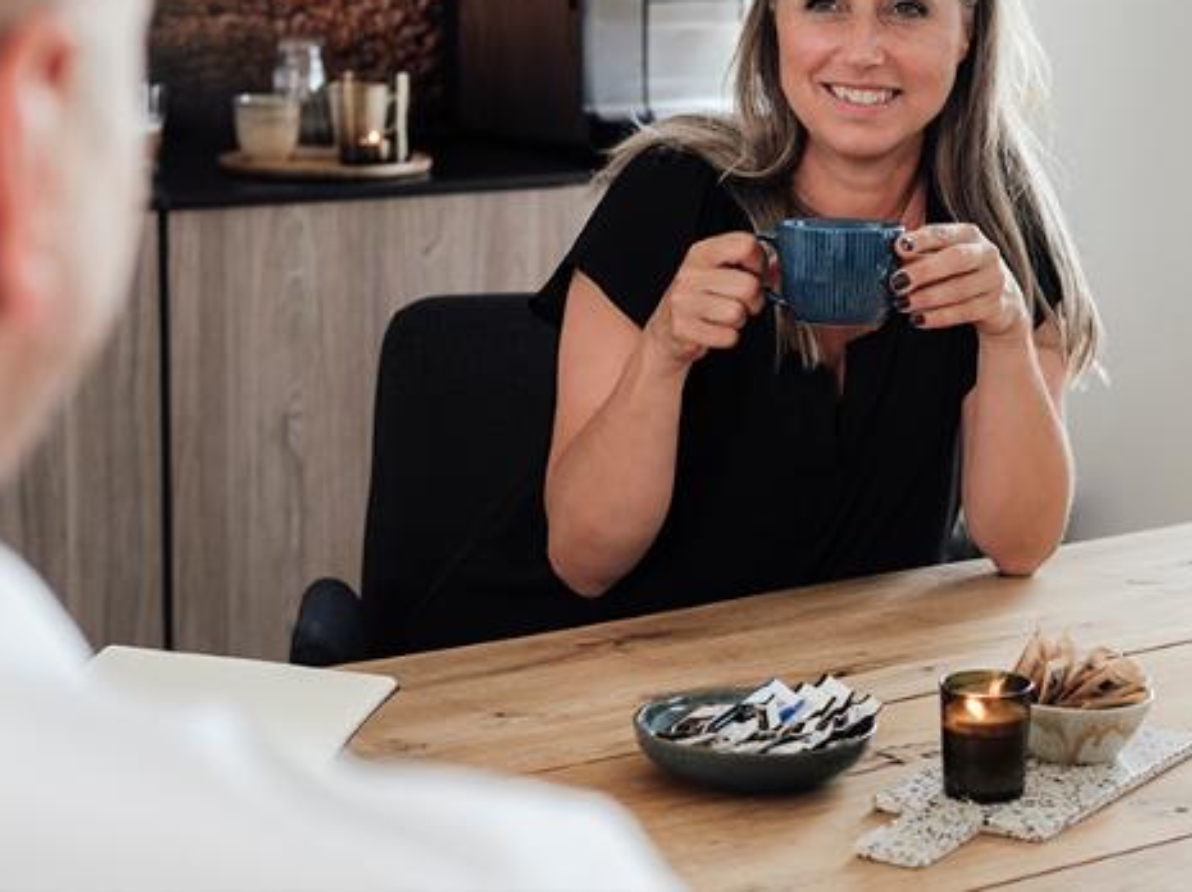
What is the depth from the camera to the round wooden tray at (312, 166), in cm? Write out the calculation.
Edge pixels: (218, 162), (432, 166)
Real size parallel to the image plane: about 31.6 cm
Size in the image = sqrt((432 - 218)^2 + (166 - 162)^2) = 214 px
Focal length: about 2480 px
Depth = focal length * real size / size in the image = 2480 * 31.6 / 214 = 366.2 cm
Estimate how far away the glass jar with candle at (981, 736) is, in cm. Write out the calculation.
Edge pixels: (986, 668), (986, 804)
Real size parallel to the image plane: about 8.7 cm
Size in the image = 804 - 668 = 136 px
Depth = focal length * real size / size in the image = 2480 * 8.7 / 136 = 158.6 cm
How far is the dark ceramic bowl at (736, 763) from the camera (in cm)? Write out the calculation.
Edge pixels: (635, 739), (872, 739)
Real size parallel to the image plane: about 15.2 cm
Size in the image = 872 - 635 = 237 px
Depth = focal length * real size / size in the image = 2480 * 15.2 / 237 = 159.1 cm
